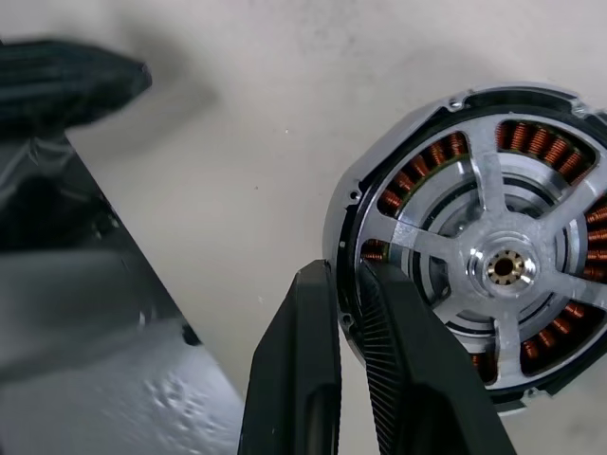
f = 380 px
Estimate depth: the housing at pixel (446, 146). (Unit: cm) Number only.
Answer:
9.0
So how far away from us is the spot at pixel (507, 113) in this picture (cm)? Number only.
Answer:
8.5
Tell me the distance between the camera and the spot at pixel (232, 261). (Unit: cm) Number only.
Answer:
14.8
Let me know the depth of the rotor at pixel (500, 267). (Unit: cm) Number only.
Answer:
8.7
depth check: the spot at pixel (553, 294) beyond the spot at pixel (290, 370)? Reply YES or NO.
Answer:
YES
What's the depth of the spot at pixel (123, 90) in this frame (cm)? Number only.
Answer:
12.9
